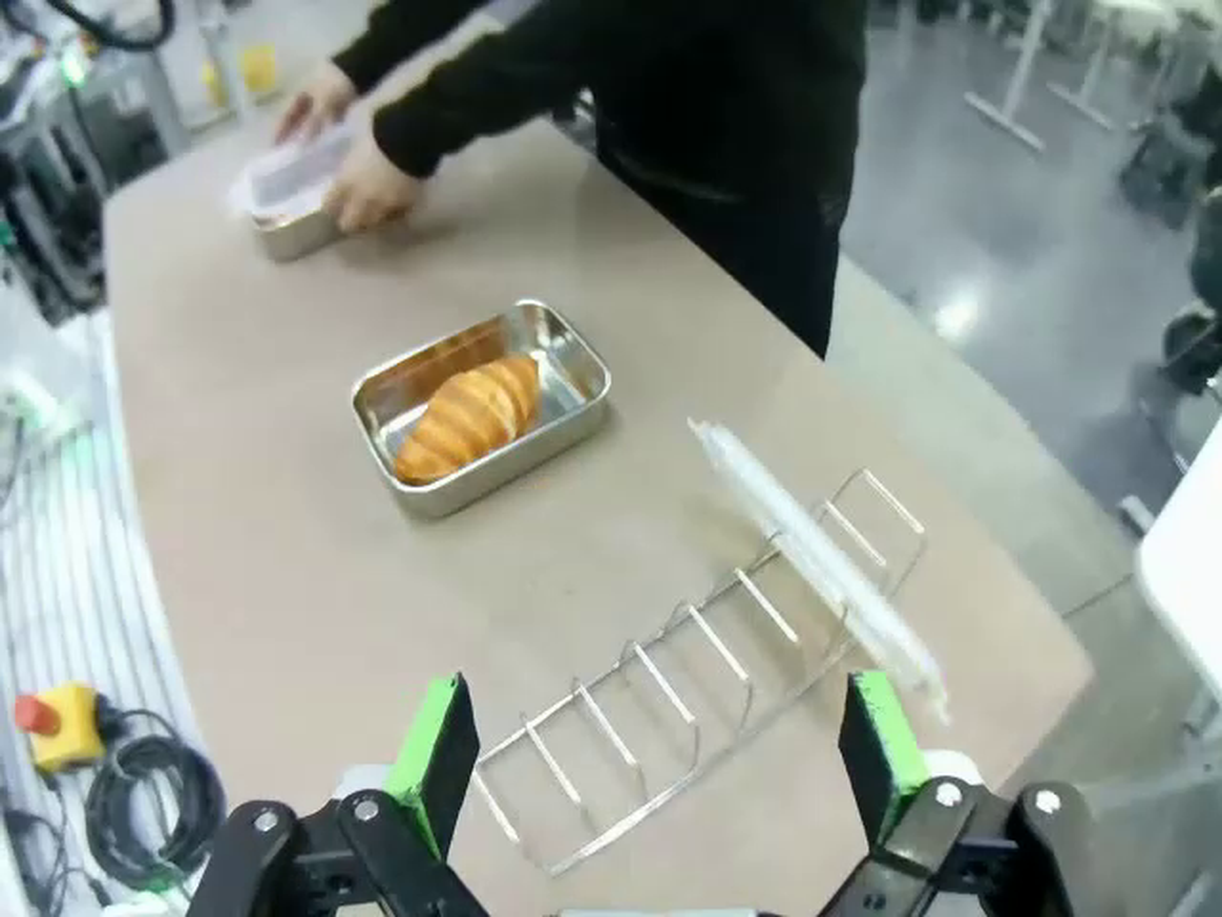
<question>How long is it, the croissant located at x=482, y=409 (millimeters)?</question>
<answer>126 millimeters end to end.</answer>
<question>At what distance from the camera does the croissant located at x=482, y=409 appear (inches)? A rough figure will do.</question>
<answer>It's 20 inches away.</answer>
